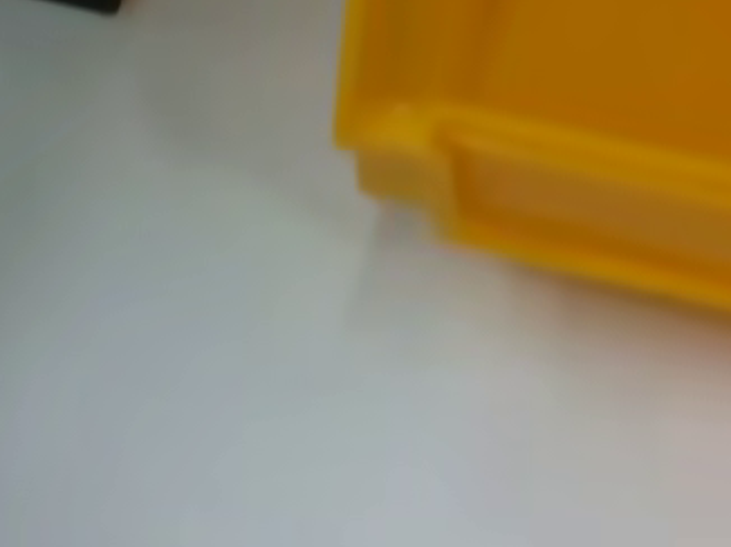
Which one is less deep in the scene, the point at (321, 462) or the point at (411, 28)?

The point at (411, 28) is in front.

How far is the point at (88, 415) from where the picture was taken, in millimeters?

Approximately 241 mm.

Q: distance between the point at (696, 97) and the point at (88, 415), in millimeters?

~127 mm

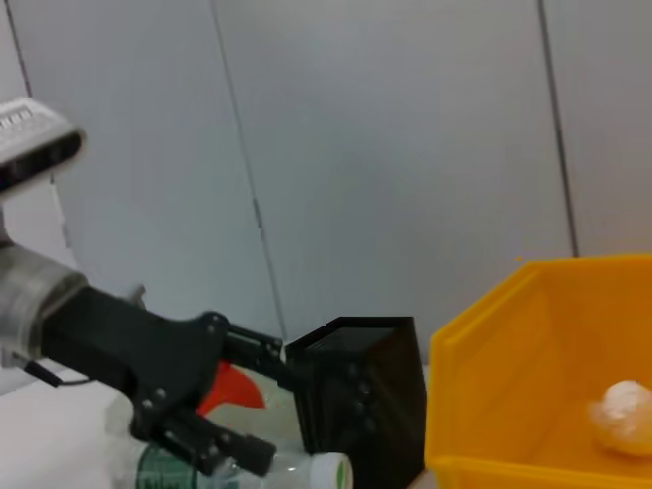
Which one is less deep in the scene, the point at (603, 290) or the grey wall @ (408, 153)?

The point at (603, 290) is in front.

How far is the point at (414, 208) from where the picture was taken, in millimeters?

Approximately 676 mm.

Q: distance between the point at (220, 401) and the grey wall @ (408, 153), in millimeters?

~320 mm

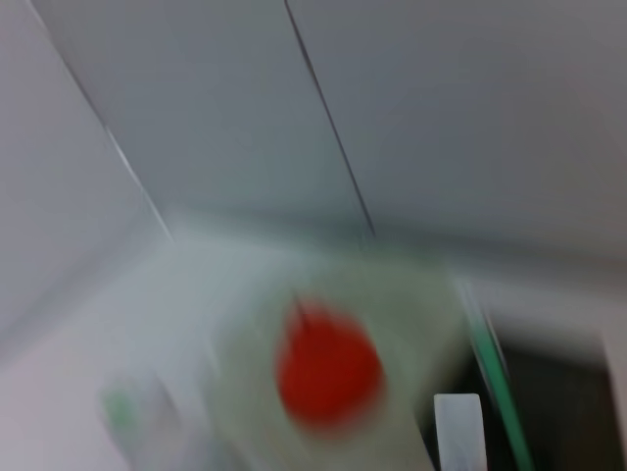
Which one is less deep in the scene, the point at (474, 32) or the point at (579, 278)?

The point at (474, 32) is in front.

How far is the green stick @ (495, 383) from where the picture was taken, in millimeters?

Approximately 451 mm.

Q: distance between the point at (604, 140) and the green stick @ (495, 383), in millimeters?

~200 mm

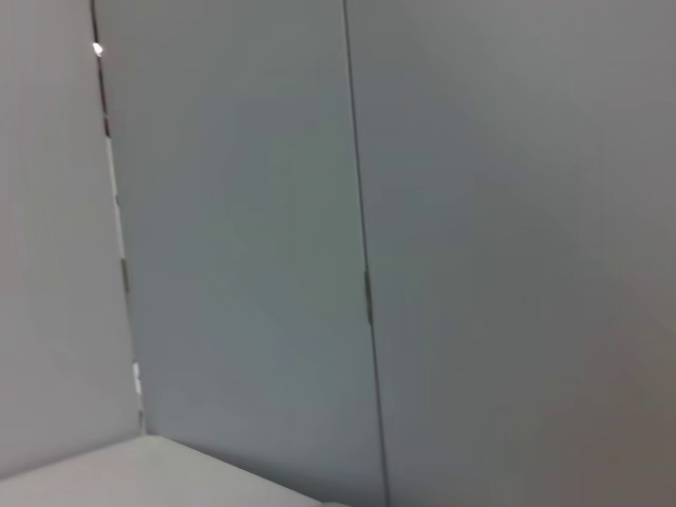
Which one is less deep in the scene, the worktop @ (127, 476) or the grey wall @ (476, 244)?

The grey wall is in front.

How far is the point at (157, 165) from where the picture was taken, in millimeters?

Approximately 748 mm.

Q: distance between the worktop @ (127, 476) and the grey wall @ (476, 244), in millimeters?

~465 mm

